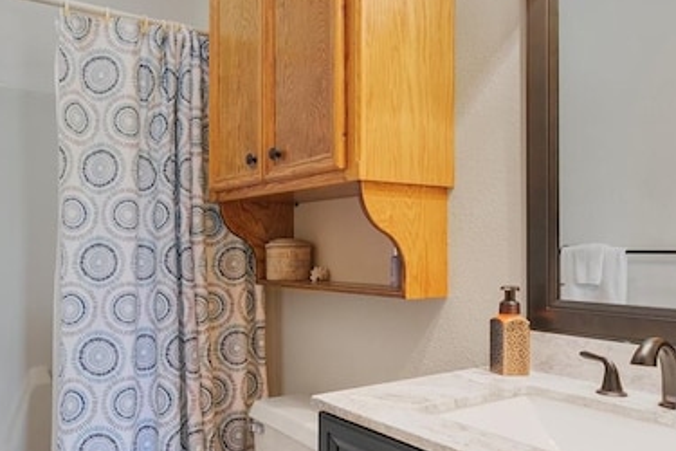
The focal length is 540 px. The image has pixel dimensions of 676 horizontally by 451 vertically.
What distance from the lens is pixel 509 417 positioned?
107 centimetres

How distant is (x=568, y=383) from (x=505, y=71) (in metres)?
0.72

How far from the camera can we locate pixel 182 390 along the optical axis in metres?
1.76

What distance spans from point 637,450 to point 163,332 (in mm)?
1318

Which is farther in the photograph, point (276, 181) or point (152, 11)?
point (152, 11)

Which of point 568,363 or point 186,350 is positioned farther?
point 186,350

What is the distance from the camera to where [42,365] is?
213cm

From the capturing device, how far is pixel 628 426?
39.0 inches

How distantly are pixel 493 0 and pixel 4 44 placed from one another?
1862 millimetres

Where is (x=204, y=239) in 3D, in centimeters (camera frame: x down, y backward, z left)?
(5, -183, 47)

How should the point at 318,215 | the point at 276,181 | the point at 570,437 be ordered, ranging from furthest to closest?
the point at 318,215 → the point at 276,181 → the point at 570,437

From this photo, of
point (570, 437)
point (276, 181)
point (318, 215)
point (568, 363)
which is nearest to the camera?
point (570, 437)

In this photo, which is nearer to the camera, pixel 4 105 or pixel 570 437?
pixel 570 437

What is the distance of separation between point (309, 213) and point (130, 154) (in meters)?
0.64

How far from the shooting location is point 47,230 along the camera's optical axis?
2.19m

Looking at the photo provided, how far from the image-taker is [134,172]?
1690 millimetres

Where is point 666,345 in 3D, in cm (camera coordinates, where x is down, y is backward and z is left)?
(21, -99, -54)

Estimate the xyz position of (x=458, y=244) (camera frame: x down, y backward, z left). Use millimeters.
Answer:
(52, -1439, -298)

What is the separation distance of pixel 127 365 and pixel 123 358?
1.0 inches

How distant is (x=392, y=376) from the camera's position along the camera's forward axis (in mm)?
1597

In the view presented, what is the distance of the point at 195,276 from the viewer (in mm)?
1770

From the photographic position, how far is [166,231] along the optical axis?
5.76 feet

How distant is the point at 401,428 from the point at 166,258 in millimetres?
1141
